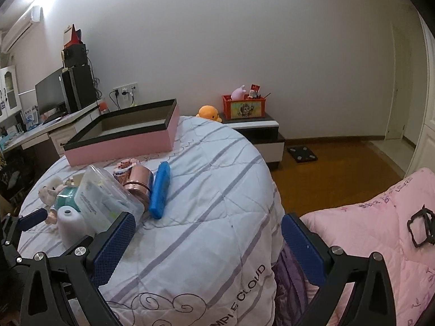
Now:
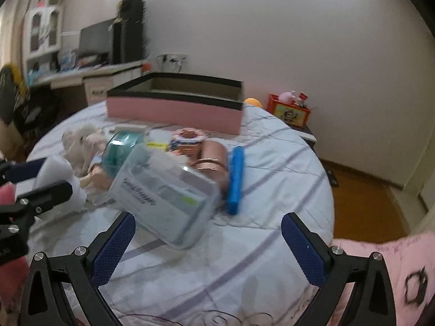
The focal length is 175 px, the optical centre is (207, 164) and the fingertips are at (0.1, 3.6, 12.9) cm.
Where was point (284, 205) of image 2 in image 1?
[204, 200]
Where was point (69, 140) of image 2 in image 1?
[45, 194]
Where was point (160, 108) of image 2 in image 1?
[106, 148]
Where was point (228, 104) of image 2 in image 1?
[153, 127]
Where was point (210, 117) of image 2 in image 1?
[145, 143]
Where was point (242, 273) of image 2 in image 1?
[163, 262]
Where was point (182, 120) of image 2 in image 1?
[125, 152]
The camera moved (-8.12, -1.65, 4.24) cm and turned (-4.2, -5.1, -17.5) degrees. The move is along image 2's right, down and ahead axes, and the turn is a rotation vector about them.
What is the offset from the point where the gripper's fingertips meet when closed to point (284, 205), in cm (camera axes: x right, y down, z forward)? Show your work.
In image 1: (204, 200)
Lens distortion: too large to triangulate
Depth by eye ≈ 17.8 cm
Right of the camera ≈ 8.6 cm
Down from the camera ≈ 4.5 cm
From the fingertips = (right, down, depth) − fingertips = (8.6, 4.5, 17.8) − (0.1, 3.6, 12.9) = (8.5, 0.9, 4.9) cm
Would the fingertips close on that exact spot? no
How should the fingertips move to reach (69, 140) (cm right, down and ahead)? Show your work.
In image 1: (45, 194)
Lens distortion: too large to triangulate
Depth by eye ≈ 18.9 cm
Right of the camera ≈ -19.6 cm
Down from the camera ≈ -3.4 cm
From the fingertips = (right, down, depth) − fingertips = (-19.6, -3.4, 18.9) − (0.1, 3.6, 12.9) = (-19.7, -7.0, 6.0) cm
Would the fingertips close on that exact spot? no
